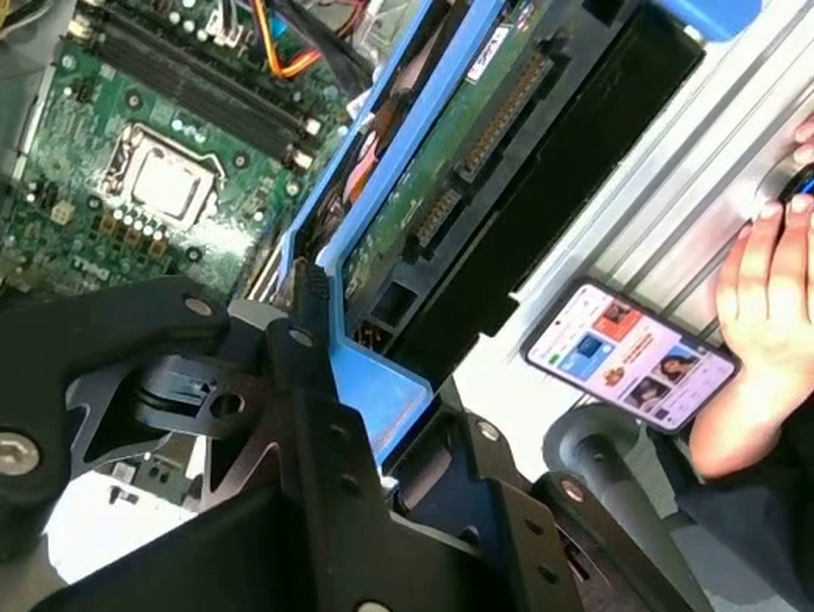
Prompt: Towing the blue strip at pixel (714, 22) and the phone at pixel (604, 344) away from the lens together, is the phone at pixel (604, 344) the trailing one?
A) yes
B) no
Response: B

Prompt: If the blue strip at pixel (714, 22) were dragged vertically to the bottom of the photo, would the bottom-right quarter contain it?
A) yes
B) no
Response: A

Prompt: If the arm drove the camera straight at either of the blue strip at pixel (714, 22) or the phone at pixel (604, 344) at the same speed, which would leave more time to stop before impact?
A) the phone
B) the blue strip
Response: A

